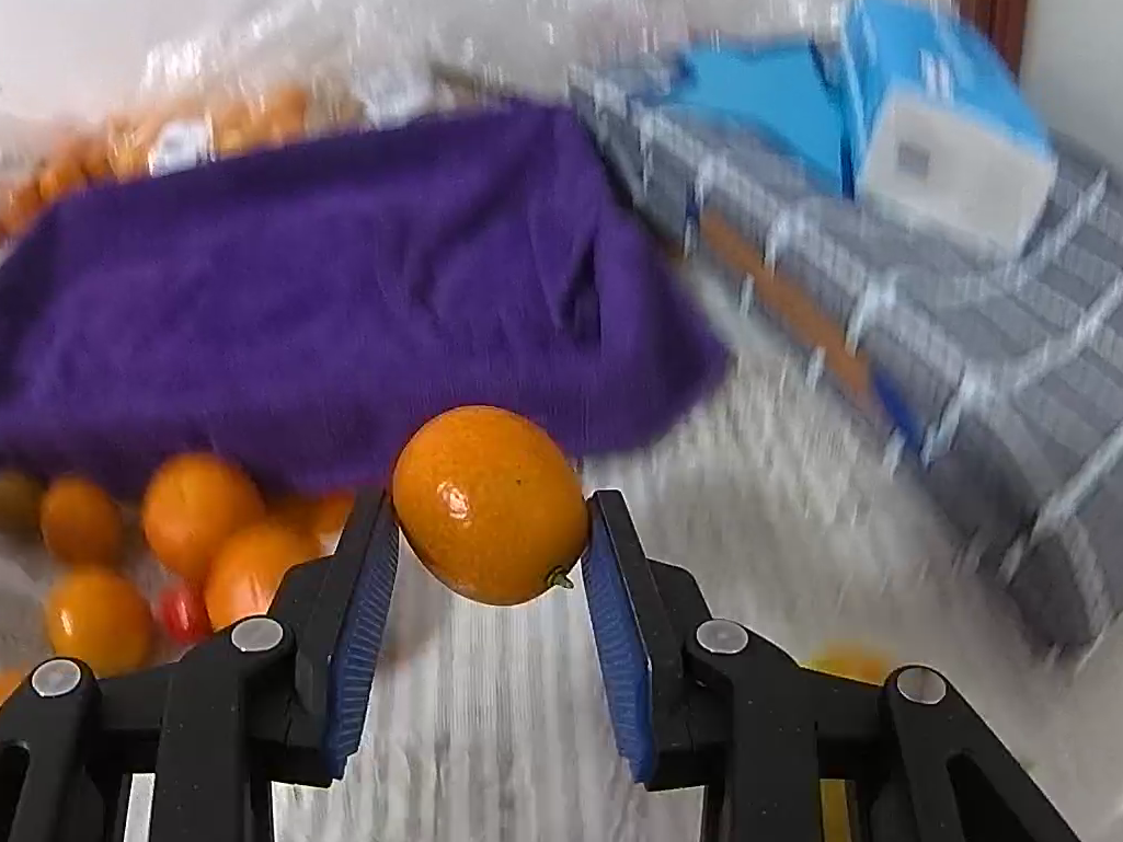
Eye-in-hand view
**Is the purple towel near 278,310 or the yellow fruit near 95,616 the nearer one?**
the yellow fruit

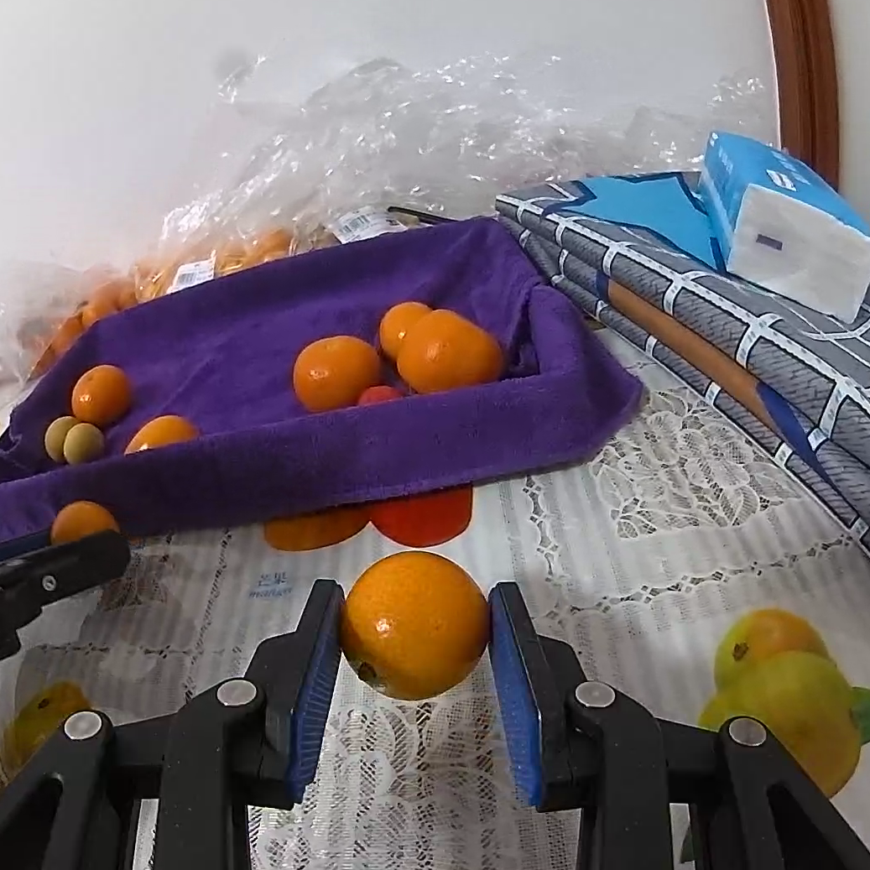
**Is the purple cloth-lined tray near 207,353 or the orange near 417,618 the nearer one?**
the orange

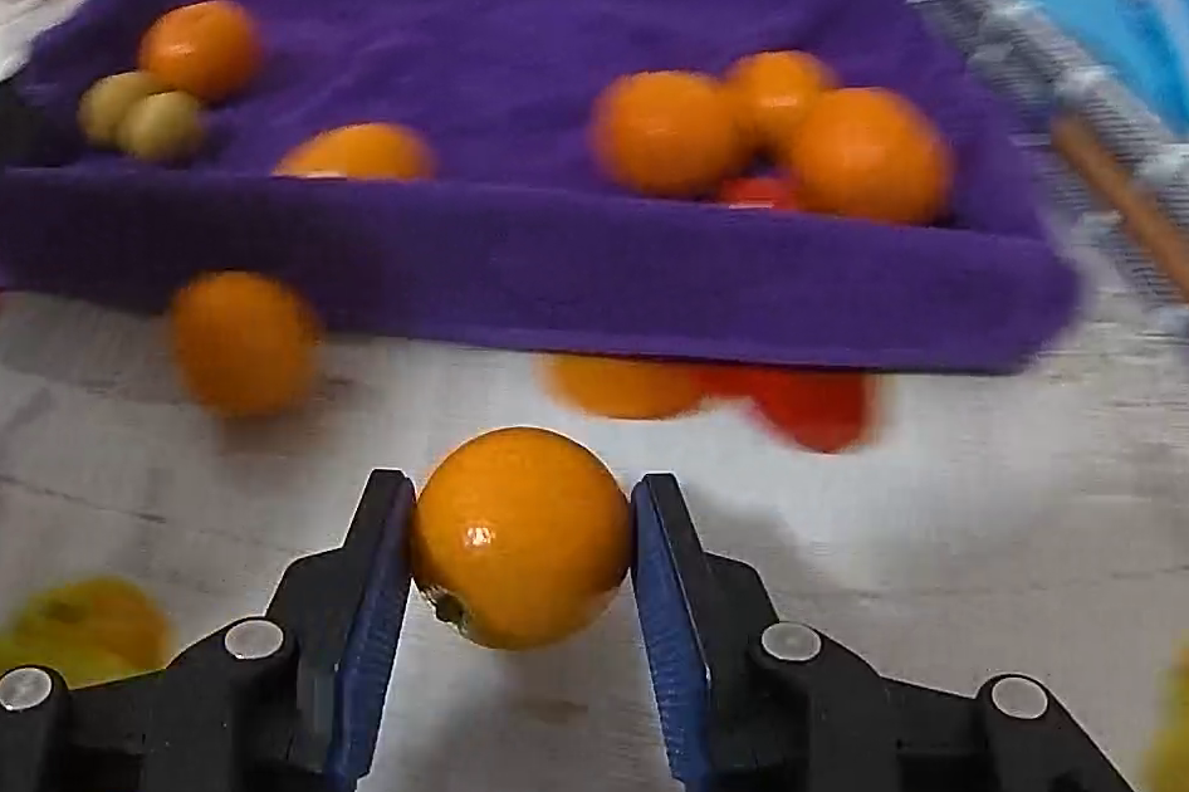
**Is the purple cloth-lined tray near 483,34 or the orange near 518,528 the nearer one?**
the orange

